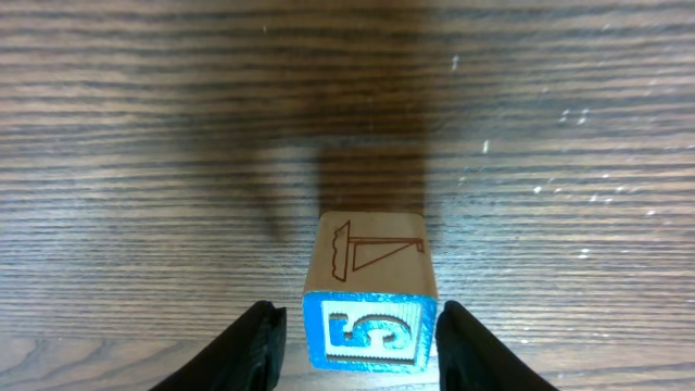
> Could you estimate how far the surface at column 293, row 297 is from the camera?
4.8 in
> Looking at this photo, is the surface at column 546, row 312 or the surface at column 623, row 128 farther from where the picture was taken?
The surface at column 546, row 312
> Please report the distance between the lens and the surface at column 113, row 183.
4.0 in
